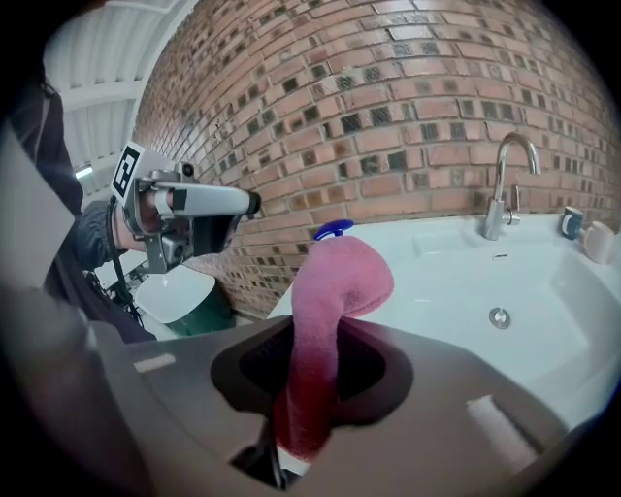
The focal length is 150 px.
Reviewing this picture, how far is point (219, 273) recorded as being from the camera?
105.0cm

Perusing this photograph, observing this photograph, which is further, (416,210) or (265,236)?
(265,236)

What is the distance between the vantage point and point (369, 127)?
1.001ft

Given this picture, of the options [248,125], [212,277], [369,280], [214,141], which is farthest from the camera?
[212,277]

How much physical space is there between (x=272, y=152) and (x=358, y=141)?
0.279m

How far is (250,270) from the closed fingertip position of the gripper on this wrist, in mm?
819

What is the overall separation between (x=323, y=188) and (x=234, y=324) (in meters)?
1.471

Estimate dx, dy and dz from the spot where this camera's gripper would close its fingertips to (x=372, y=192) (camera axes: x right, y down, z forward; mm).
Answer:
(173, -203, 282)

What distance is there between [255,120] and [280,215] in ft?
1.158

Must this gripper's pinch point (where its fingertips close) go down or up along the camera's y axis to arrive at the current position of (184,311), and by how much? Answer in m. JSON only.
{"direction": "down", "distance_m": 0.421}

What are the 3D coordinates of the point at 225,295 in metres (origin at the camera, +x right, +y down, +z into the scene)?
(-0.857, 0.487, 1.261)

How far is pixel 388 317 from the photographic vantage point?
0.268 metres

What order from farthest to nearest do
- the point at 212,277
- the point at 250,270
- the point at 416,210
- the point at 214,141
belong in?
the point at 212,277 > the point at 250,270 > the point at 214,141 > the point at 416,210

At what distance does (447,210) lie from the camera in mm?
321

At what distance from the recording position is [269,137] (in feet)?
1.342

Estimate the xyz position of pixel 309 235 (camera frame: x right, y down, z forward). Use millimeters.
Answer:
(-18, -38, 545)

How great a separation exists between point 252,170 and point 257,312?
1071 millimetres

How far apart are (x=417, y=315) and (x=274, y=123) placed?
2.189ft

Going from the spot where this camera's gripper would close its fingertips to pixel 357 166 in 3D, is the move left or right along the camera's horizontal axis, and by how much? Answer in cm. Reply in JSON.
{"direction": "right", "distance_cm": 12.8}

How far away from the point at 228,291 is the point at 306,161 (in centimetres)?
125.0

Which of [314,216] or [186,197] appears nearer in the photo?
[186,197]

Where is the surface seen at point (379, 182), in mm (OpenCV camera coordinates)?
(182, -175, 366)

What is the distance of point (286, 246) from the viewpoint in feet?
2.018

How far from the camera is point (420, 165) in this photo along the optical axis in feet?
0.991

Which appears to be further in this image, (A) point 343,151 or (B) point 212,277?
(B) point 212,277

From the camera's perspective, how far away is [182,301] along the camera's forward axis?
89.0 cm

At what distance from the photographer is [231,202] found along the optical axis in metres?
0.118
